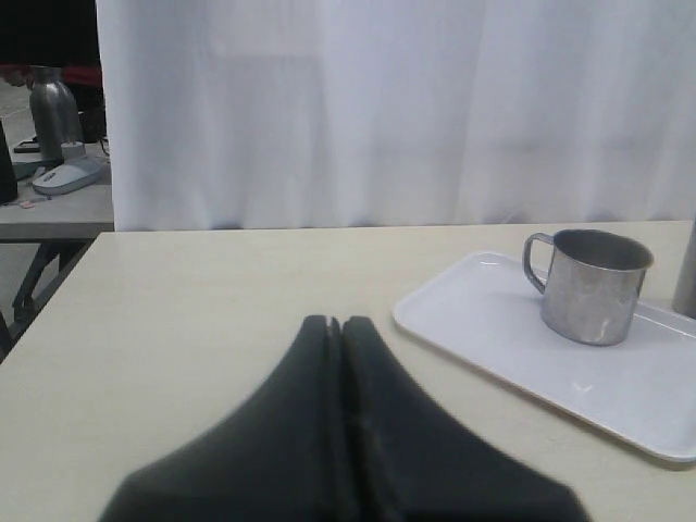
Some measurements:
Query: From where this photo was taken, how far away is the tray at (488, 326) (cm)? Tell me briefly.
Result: Roughly 51.7 centimetres from the viewpoint.
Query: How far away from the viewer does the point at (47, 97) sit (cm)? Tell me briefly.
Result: Depth: 97.8 centimetres.
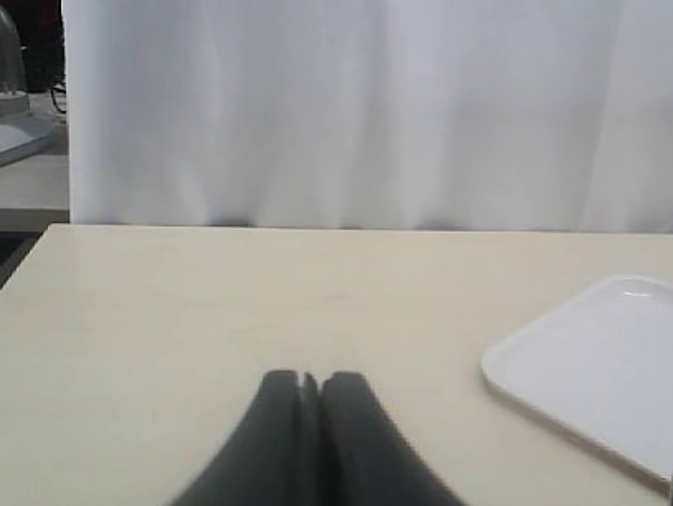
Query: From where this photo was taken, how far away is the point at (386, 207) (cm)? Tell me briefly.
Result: Roughly 72.3 centimetres from the viewpoint.
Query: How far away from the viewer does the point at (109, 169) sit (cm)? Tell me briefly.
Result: Depth: 71.6 centimetres.
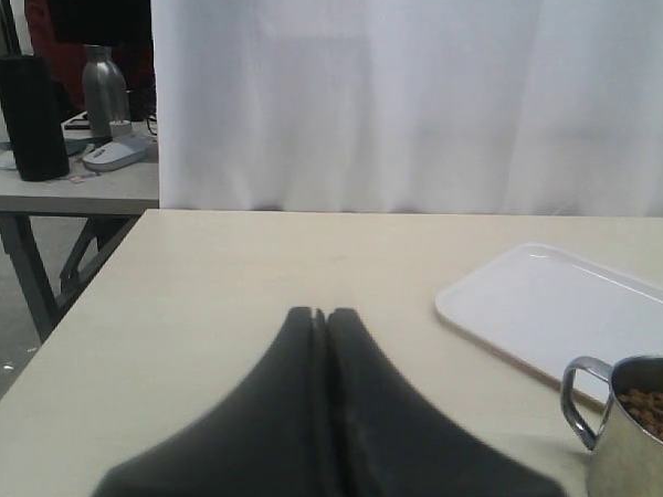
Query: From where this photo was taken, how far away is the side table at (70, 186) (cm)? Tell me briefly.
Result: Roughly 86.2 centimetres from the viewpoint.
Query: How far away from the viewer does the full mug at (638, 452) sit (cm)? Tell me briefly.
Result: Depth: 28.9 centimetres.
